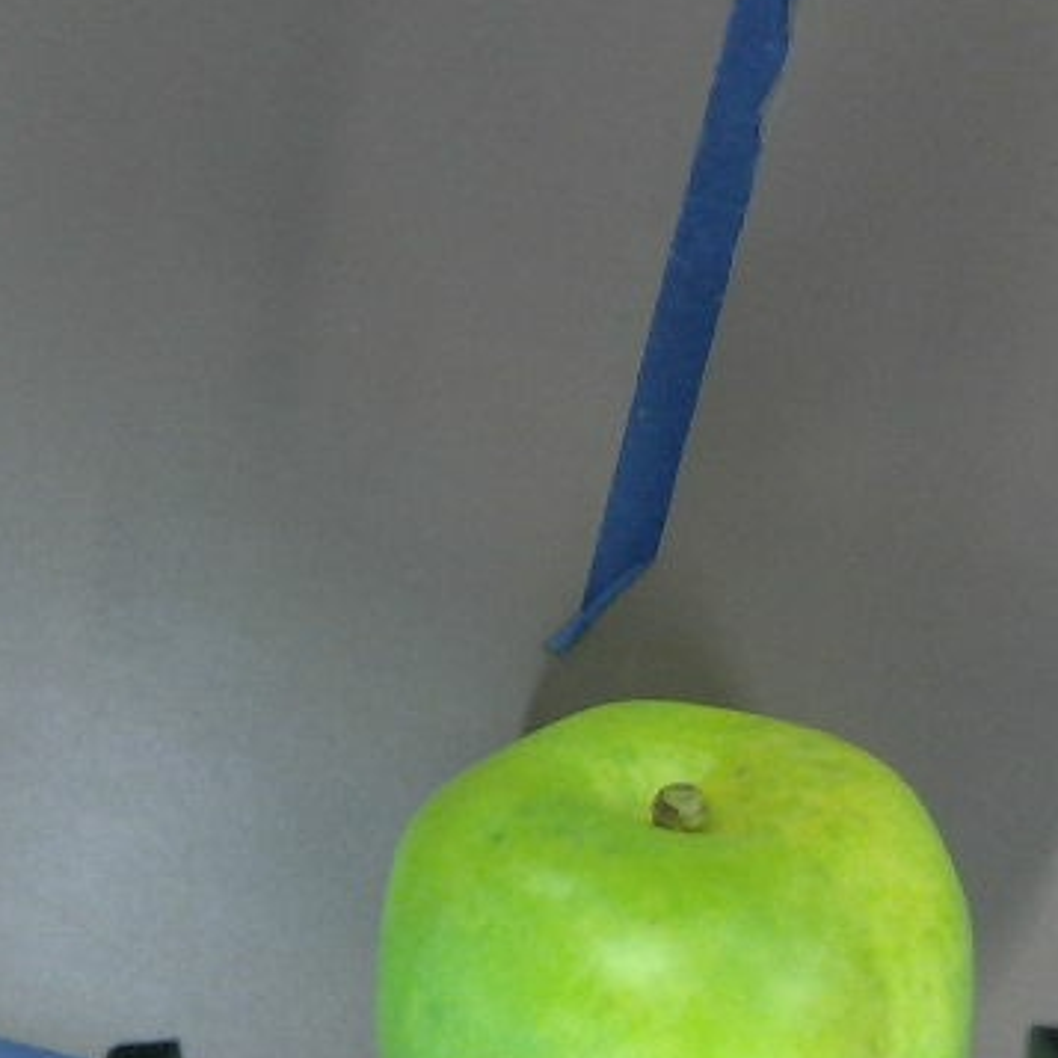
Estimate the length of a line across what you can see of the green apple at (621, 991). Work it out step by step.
Actual size ≈ 7.5 cm
Edge pixels: (380, 991), (970, 991)
Size in the image = 970 - 380 = 590 px
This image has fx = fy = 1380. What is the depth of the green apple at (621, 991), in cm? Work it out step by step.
Distance = focal length × actual size / size in the image = 1380 × 7.5 / 590 = 17.5 cm
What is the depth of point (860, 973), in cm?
16.2
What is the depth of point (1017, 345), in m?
0.212
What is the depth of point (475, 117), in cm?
21.4
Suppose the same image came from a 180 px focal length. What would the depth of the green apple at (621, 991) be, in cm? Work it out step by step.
Distance = focal length × actual size / size in the image = 180 × 7.5 / 590 = 2.3 cm
